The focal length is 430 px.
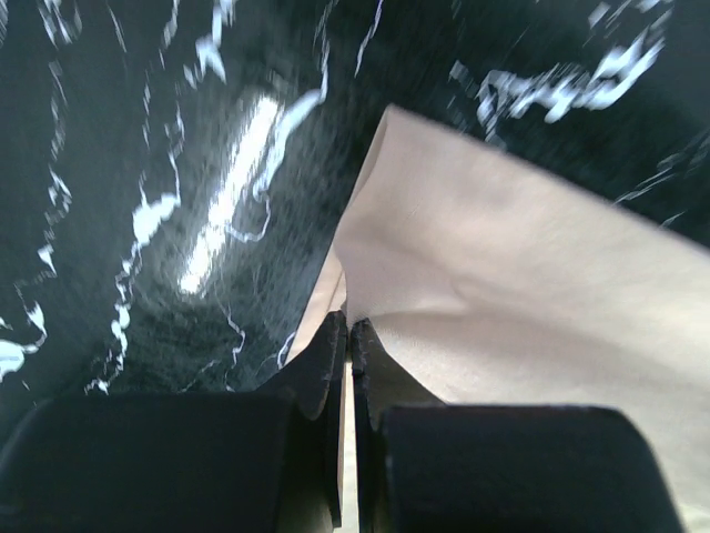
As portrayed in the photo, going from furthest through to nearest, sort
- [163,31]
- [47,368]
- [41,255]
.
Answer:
[47,368], [41,255], [163,31]

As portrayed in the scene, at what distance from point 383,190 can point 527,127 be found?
62 mm

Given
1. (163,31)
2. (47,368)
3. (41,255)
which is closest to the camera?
(163,31)

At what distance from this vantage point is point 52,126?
0.554 feet

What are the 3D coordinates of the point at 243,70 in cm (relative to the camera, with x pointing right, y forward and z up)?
(-4.2, 16.1, 7.5)

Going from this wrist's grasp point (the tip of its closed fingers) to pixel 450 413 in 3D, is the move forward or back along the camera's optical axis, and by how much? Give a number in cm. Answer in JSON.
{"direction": "back", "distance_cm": 11.6}

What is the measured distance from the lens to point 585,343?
0.658 feet

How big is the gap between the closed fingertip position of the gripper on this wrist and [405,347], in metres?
0.056

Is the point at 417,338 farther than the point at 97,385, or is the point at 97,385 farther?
the point at 97,385

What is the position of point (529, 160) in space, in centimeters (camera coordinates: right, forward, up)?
(7.0, 17.4, 4.5)

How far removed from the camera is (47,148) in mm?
172

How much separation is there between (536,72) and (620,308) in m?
0.109

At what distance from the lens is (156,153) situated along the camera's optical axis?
0.173m

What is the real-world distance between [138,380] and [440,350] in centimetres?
15.2

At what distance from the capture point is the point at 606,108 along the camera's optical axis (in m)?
0.166

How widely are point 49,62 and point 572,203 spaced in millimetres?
211

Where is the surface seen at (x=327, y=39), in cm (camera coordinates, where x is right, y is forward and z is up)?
(-1.1, 15.7, 8.4)

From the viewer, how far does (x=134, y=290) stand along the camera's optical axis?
0.198 m

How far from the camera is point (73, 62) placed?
0.160 m

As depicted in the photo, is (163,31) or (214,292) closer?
(163,31)

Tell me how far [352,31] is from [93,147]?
0.366ft

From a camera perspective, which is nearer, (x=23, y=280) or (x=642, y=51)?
(x=642, y=51)

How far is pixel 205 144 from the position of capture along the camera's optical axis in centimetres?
17.2

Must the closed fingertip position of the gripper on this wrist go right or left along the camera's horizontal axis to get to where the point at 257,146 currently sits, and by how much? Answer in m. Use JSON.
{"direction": "left", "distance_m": 0.037}

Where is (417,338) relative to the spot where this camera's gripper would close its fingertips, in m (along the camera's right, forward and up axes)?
(0.030, 0.047, -0.011)

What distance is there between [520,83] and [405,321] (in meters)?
0.105

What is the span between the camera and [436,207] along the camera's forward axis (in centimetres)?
17.5
